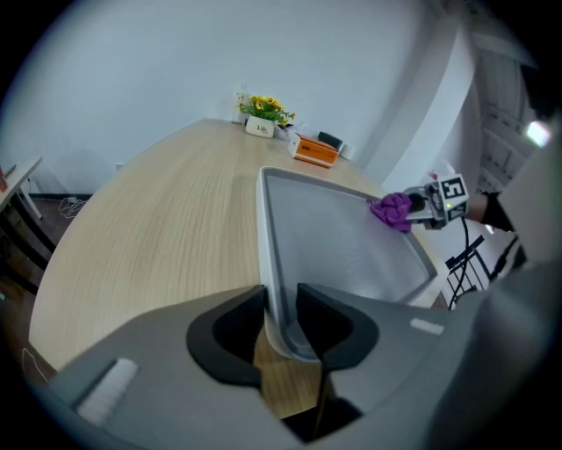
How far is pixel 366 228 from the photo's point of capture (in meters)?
0.231

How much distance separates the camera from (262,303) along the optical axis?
9.6cm

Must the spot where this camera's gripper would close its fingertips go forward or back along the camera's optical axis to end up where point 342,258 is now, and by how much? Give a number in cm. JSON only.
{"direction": "forward", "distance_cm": 5.2}

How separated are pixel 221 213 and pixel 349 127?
1.089 meters

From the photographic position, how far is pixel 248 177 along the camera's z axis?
0.247m

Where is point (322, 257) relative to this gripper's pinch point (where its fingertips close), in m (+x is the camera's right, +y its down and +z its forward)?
(0.042, -0.013, 0.043)

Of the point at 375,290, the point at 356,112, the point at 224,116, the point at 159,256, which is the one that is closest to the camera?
the point at 159,256

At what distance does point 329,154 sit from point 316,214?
0.331 m

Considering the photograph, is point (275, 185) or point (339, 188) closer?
point (275, 185)

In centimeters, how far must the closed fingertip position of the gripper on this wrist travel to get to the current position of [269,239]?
4.5

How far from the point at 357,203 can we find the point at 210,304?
0.339 meters

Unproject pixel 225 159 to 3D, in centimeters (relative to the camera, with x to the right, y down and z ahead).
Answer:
(-12.8, -14.7, 27.4)

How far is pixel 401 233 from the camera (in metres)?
0.277

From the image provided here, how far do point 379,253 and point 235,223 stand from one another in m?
0.234

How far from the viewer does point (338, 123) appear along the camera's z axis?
0.752 m

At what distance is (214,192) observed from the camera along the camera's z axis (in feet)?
0.619

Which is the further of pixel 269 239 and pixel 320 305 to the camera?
pixel 269 239

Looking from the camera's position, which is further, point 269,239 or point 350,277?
point 350,277

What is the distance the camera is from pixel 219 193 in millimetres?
190

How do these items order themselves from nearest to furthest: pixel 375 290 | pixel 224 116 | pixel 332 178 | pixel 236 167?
pixel 375 290
pixel 236 167
pixel 332 178
pixel 224 116

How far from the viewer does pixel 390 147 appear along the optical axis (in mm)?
820

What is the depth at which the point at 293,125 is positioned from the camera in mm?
544

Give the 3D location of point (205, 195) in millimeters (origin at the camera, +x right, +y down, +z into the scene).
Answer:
(-111, -41, 179)

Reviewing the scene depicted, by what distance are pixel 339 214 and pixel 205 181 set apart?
242 millimetres

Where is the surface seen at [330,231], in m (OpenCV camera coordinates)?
(0.074, 0.012, 0.191)

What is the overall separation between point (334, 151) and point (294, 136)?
5.79 inches

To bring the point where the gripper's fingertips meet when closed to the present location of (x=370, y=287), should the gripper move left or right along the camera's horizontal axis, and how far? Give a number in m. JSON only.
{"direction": "right", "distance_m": 0.104}
